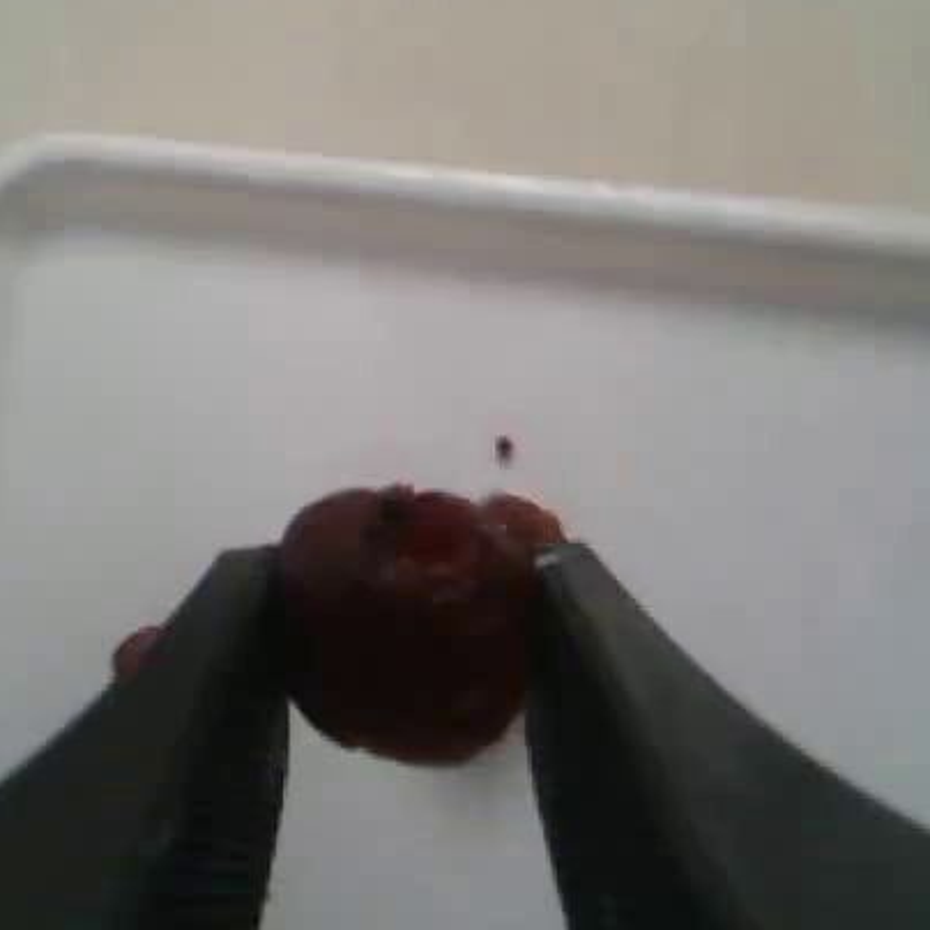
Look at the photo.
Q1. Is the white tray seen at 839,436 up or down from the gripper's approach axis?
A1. Down.

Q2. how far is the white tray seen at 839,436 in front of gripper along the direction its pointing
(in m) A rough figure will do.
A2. 0.11 m.

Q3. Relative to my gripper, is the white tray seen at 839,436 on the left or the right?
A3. Right.

